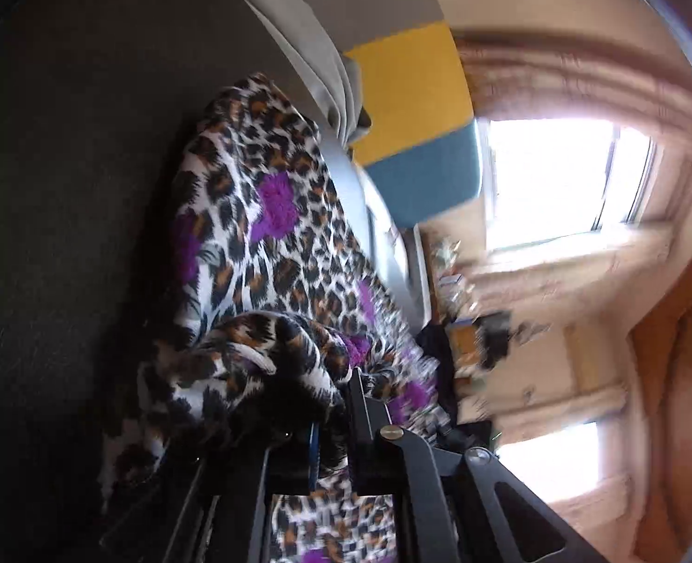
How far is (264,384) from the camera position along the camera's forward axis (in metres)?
0.080

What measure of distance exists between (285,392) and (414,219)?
43.11 inches

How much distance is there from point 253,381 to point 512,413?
345.2 cm

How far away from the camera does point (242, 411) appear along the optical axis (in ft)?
0.241

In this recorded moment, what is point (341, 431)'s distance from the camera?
0.098 m

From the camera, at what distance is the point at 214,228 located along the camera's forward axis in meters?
0.087

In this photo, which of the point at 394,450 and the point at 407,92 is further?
the point at 407,92

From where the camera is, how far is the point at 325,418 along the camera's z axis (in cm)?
9.3

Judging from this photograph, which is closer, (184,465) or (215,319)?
(184,465)

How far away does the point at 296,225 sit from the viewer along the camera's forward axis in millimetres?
151

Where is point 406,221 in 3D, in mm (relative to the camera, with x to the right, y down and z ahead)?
(241, -236, 1101)

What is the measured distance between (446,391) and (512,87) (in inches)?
41.12

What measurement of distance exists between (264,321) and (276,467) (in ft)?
0.146

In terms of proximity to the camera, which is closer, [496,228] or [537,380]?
[496,228]

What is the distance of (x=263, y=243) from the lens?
0.413 ft

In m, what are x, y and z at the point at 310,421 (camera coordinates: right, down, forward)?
(-0.011, 0.046, 0.086)

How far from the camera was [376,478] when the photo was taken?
0.210ft

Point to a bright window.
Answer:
[561, 184]
